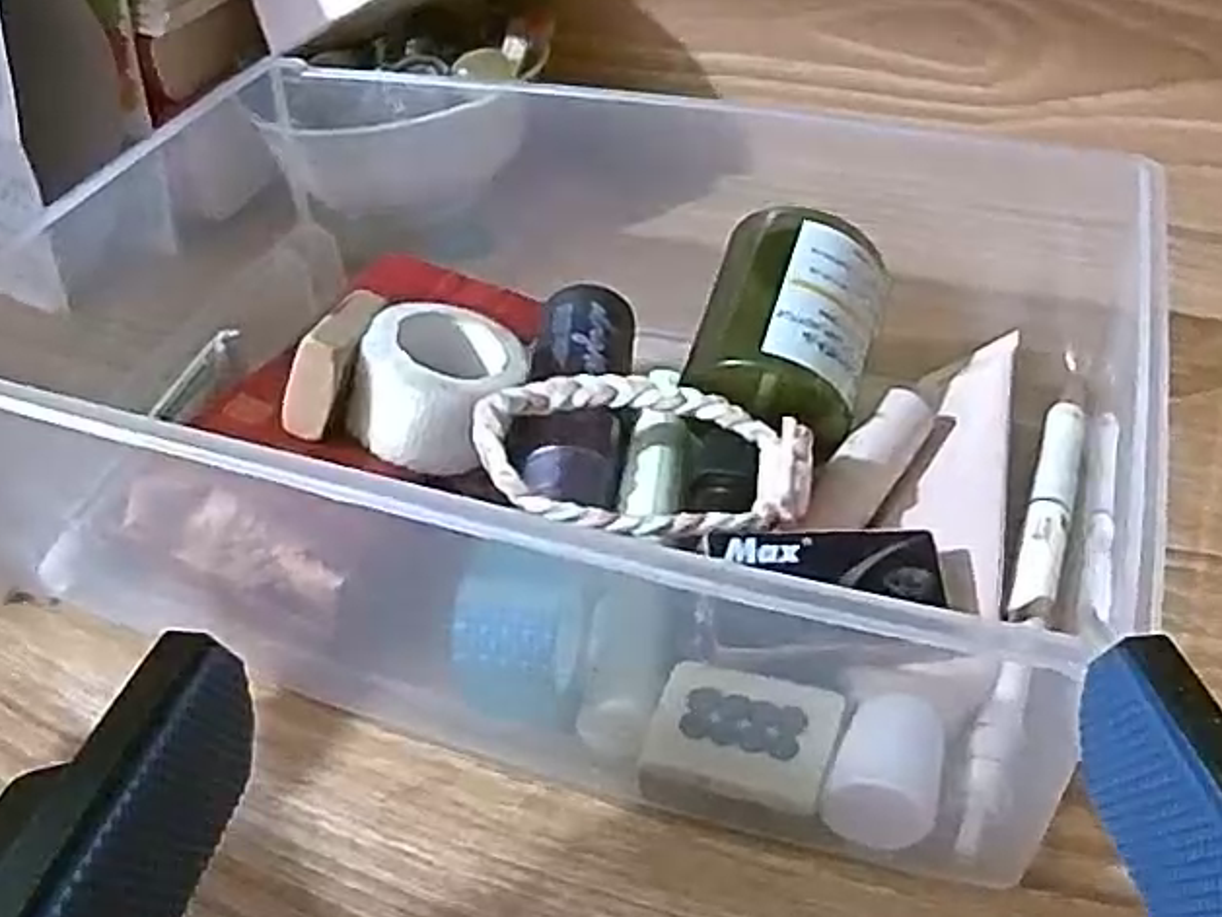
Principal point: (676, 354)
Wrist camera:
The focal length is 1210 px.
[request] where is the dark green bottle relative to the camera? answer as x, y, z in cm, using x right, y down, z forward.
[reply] (3.1, -0.8, 27.7)
